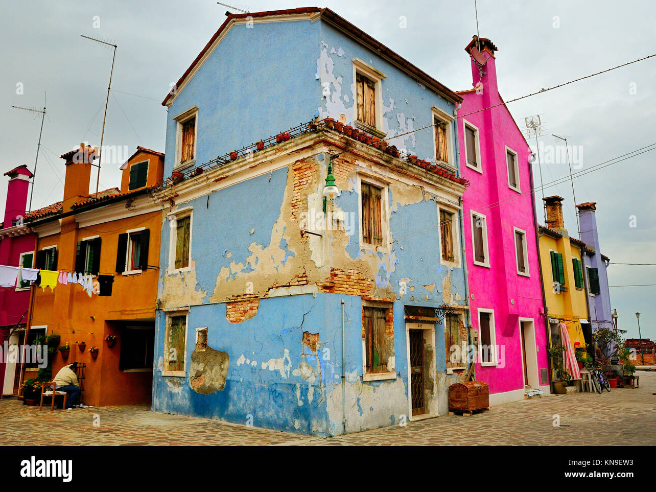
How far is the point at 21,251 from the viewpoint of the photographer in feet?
64.1

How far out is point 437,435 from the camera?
9801 mm

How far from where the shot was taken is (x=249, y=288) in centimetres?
1158

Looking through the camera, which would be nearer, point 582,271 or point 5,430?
point 5,430

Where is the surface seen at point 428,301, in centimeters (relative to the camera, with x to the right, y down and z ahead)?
(261, 144, 1279)

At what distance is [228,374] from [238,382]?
456 millimetres

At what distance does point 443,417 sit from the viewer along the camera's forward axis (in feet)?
40.3

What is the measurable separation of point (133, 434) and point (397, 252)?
7.13m

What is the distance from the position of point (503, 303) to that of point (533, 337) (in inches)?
112

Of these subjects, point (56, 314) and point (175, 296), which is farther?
point (56, 314)

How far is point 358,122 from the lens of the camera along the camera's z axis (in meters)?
11.7

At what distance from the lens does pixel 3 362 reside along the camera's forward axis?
19020 millimetres

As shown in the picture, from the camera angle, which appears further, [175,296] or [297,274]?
[175,296]

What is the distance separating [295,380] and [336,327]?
4.55 feet

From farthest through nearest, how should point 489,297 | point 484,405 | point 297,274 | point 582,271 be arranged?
point 582,271 > point 489,297 > point 484,405 > point 297,274

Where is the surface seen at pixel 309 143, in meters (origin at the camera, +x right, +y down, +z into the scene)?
(-0.41, -2.24, 10.80)

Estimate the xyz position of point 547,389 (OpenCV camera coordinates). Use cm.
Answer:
(779, 510, 1749)

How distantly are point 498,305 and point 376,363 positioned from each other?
6617 mm

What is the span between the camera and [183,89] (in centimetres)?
1505

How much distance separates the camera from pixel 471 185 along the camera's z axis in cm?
1565

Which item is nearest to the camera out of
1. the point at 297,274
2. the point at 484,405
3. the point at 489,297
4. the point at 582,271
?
the point at 297,274

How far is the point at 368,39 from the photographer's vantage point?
12.2m

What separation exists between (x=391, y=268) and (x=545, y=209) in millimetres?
13965
